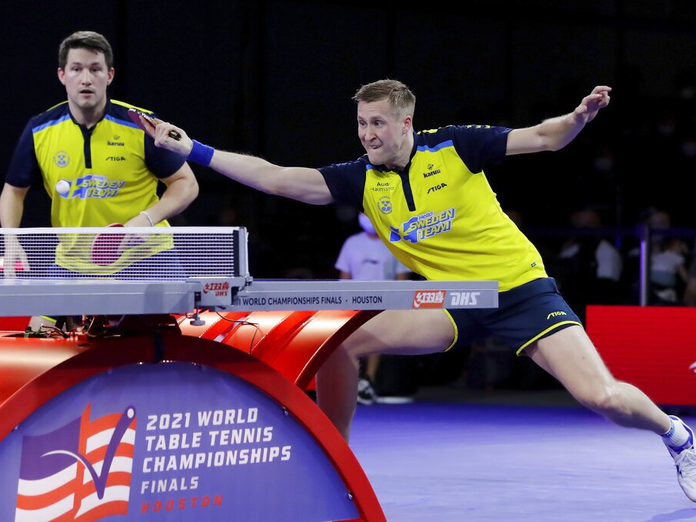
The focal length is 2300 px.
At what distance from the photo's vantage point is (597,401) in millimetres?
9038

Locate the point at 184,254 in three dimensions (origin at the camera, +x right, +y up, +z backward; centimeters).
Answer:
(-52, 2, -729)

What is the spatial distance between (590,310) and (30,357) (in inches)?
506

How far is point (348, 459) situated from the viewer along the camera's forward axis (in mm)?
7254

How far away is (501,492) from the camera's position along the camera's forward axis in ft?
36.7

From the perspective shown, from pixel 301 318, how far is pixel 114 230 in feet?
4.65

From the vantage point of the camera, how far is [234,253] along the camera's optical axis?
21.4ft

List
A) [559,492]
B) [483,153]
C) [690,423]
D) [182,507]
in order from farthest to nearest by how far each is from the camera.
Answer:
1. [690,423]
2. [559,492]
3. [483,153]
4. [182,507]

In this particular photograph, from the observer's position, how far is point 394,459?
534 inches

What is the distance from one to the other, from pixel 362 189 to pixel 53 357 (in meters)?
3.47

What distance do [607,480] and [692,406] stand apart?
6756 millimetres

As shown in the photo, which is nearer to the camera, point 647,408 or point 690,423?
point 647,408

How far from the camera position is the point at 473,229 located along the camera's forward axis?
9.47 meters

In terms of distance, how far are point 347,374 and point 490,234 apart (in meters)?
1.00

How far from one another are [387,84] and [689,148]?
827 inches

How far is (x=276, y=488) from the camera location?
7030 millimetres

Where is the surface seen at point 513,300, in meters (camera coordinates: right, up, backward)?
(0.68, -0.16, -9.46)

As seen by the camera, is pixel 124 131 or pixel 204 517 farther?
pixel 124 131

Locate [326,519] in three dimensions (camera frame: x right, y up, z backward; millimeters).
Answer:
(-67, -808, -7207)

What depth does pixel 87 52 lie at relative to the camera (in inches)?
410

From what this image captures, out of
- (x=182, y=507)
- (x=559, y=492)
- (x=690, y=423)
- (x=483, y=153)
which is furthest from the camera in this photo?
(x=690, y=423)

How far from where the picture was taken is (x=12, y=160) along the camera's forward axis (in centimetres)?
1103

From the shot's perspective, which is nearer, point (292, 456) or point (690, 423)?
point (292, 456)
